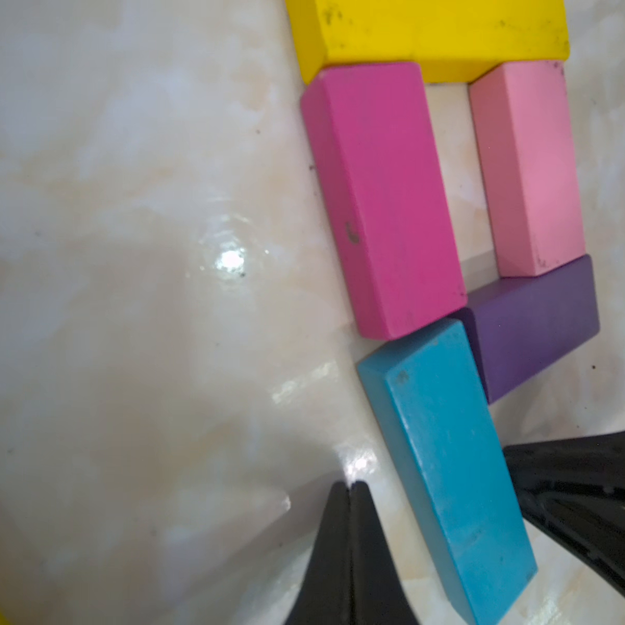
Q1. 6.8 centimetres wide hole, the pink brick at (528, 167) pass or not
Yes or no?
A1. Yes

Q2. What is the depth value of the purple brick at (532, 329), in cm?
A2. 10.9 centimetres

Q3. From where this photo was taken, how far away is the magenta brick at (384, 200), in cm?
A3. 8.3 centimetres

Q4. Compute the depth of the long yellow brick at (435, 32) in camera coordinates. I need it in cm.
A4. 8.7 centimetres

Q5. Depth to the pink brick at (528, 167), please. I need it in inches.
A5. 4.2 inches

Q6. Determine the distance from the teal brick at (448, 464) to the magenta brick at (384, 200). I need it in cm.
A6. 6.6 centimetres

